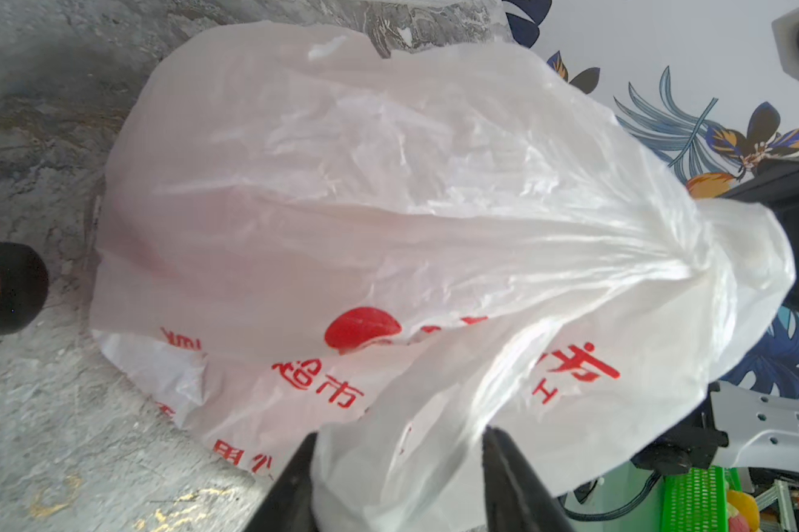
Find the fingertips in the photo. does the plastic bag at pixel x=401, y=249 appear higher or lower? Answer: higher
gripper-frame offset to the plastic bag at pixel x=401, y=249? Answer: left by 0.1 in, up by 1.4 in and forward by 1.1 in
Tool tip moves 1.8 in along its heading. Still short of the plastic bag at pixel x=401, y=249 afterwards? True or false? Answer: false
